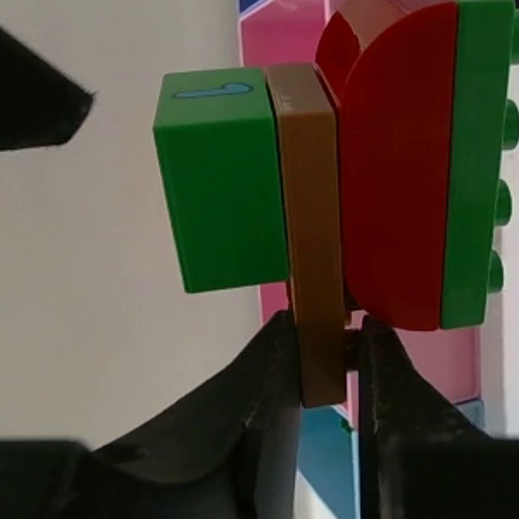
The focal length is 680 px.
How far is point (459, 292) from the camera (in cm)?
13.1
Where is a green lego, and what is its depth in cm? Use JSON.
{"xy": [216, 135], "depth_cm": 10.8}
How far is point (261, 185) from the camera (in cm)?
11.4
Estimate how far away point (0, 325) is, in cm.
61.2
